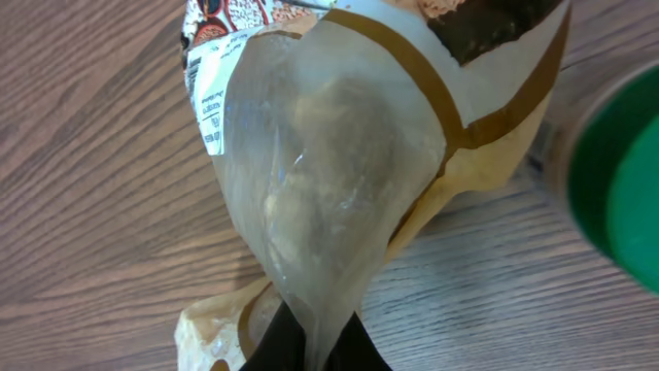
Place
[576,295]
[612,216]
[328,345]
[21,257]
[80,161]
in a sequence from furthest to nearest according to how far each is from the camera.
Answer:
[21,257] → [80,161] → [576,295] → [612,216] → [328,345]

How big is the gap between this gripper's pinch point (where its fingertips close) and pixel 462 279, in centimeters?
12.1

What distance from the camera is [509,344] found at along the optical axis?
0.627 feet

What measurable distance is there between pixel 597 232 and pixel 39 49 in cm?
29.2

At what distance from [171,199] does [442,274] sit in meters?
0.17

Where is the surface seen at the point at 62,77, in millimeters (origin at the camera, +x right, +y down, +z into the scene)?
(-165, -66, 206)

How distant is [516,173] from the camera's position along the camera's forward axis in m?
0.16

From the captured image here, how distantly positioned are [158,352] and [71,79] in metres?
0.21

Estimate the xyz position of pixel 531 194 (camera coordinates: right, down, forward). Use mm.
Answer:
(101, 5, 164)

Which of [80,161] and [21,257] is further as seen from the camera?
[21,257]

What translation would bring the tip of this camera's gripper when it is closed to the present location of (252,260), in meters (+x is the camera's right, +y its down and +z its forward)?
(-0.047, 0.014, 0.119)

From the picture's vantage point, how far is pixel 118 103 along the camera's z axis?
0.665ft

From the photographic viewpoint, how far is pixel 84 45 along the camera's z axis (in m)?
0.20

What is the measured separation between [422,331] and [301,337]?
0.16 m

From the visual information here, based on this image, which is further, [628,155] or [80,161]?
[80,161]

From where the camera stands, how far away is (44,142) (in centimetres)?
22.5

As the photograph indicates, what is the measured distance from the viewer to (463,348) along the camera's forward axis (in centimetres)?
19.9

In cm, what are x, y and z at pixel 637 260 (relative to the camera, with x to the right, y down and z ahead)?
(8.0, 2.0, 8.5)

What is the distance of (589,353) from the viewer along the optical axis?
18.1 centimetres

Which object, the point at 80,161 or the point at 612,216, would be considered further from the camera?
the point at 80,161

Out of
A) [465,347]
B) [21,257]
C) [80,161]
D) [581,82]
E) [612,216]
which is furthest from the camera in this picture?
[21,257]

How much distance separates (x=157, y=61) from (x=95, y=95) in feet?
0.17

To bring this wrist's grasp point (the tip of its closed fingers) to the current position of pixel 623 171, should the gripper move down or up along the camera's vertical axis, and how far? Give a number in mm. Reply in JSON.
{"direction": "up", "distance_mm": 38}

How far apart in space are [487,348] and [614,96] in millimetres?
160

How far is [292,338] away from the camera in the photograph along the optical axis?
6.6 centimetres

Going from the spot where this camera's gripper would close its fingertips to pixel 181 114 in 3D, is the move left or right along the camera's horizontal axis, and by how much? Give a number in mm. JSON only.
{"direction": "left", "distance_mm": 85}

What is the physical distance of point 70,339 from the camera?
0.28m
